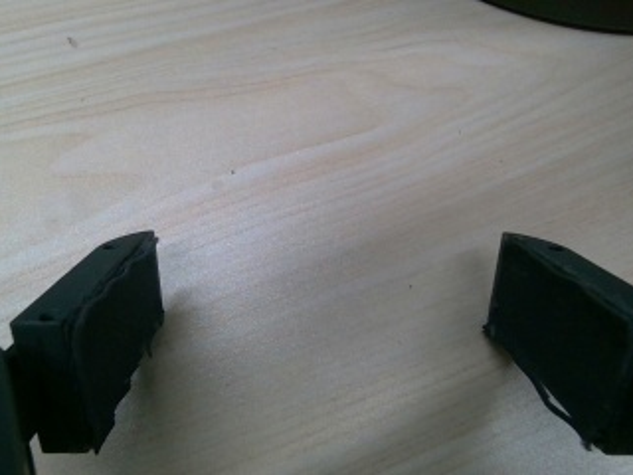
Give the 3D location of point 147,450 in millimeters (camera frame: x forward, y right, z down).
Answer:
(93, -38, 47)

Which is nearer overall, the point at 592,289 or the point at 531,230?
the point at 592,289

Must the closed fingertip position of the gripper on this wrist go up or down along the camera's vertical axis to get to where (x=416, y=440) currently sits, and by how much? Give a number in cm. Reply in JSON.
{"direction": "down", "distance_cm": 3.8}

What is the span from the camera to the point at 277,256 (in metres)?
0.115

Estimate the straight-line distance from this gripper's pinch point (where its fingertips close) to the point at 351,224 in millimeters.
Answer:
15

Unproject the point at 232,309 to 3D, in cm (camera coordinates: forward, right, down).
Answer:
(10.8, -2.1, 1.8)

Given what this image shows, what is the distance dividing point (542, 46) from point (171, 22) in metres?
0.136

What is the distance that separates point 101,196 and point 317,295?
69mm

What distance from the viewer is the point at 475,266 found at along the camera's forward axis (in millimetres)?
117

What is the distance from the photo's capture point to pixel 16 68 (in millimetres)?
144

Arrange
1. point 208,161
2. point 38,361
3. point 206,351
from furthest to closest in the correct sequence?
point 208,161
point 206,351
point 38,361

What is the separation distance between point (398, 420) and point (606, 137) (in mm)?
110

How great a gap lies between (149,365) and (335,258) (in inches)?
2.12

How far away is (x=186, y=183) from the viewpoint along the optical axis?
12.5cm

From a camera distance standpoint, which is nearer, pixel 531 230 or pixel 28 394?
pixel 28 394

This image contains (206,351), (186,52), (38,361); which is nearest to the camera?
(38,361)

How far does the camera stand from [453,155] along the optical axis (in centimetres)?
13.3

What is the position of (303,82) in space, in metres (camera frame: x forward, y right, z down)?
(0.145, -0.005, -0.053)

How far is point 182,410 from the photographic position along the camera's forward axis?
0.097 metres

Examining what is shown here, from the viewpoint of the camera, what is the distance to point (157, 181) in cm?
12.5

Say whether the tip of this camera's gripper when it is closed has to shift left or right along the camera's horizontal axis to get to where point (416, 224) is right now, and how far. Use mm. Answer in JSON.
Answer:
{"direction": "right", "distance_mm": 25}

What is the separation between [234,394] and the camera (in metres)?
0.099

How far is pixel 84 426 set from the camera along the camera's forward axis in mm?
62

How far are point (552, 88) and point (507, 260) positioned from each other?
0.091 metres

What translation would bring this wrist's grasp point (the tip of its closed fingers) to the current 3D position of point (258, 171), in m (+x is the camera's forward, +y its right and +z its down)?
(0.014, -0.020, -0.027)

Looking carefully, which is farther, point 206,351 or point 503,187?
point 503,187

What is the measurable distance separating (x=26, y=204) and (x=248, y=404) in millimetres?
86
